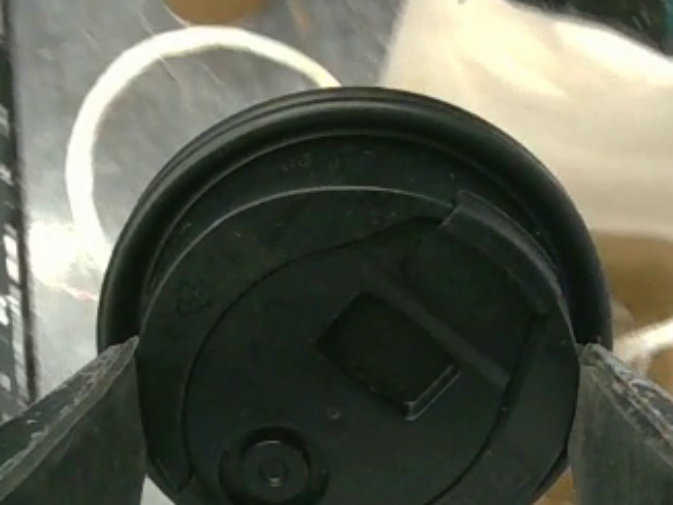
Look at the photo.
Between point [245, 460] and point [545, 77], the one closer to the camera is point [245, 460].
Seen from the camera, point [367, 406] lies at a depth of 144 millimeters.
The distance between the lens and point [121, 485] is 120 millimeters.
The depth of point [624, 408] is 111 millimeters.
The estimated distance from point [359, 301] to point [367, 406] is 18 millimeters.
Point [545, 77] lies at a distance from point [245, 460] of about 227 millimeters.
Point [264, 417] sits 145 millimeters from the camera.
The estimated depth of point [359, 301] from the camera is 138 millimeters.
